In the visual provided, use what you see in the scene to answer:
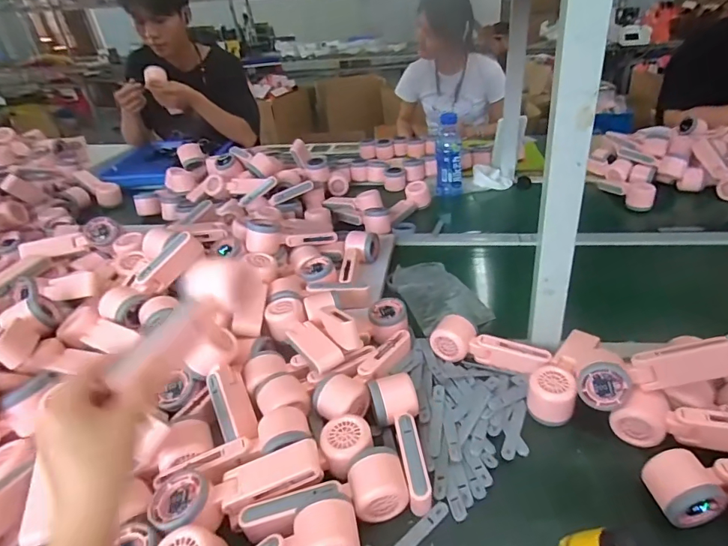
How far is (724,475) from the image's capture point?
39.8 centimetres

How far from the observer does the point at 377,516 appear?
446 millimetres

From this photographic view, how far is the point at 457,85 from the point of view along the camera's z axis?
159.1 cm

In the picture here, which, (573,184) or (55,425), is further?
(573,184)

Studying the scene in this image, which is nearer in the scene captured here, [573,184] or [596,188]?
[573,184]

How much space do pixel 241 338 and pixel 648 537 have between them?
53.2 centimetres

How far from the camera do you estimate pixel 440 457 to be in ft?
1.64

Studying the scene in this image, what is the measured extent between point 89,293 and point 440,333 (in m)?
0.54

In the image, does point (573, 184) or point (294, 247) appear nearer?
point (573, 184)

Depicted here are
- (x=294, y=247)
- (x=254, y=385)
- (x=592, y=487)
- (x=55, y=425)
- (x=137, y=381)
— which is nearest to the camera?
(x=55, y=425)

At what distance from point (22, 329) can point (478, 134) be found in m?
1.53

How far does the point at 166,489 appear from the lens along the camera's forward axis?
1.561 ft

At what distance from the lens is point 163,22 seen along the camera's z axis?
4.636 feet

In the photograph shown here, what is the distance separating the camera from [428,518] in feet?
1.48

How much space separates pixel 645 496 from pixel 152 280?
694 millimetres

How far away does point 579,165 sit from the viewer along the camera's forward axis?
456mm

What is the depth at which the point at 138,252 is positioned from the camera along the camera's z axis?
783 millimetres

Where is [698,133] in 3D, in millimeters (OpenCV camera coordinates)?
(897, -373, 1073)

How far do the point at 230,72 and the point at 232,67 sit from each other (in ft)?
0.06

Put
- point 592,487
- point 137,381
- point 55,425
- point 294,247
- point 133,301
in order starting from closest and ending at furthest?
point 55,425 → point 137,381 → point 592,487 → point 133,301 → point 294,247

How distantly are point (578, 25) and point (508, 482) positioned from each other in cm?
47.5

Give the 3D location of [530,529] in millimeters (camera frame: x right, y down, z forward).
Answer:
(169, 259, 421)

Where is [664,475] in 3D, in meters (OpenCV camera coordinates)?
(0.310, 0.209, 0.416)
